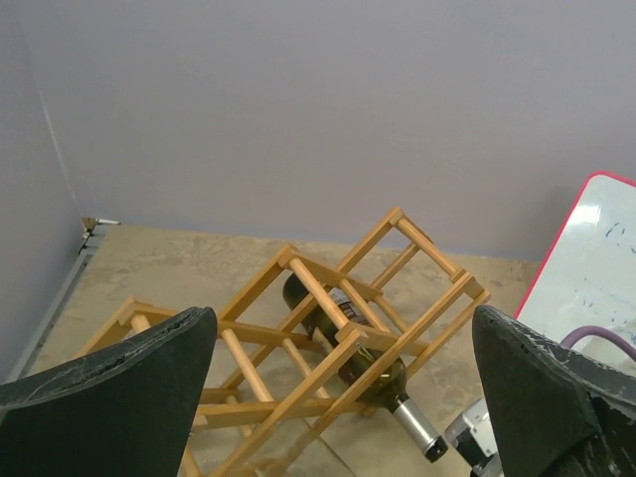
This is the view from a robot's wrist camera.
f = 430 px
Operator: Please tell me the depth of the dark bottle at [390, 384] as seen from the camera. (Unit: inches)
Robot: about 19.6 in
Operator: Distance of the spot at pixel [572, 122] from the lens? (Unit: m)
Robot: about 0.635 m
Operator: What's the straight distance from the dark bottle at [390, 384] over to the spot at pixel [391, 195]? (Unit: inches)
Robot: about 13.7 in
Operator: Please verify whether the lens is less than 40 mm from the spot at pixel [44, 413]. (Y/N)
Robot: N
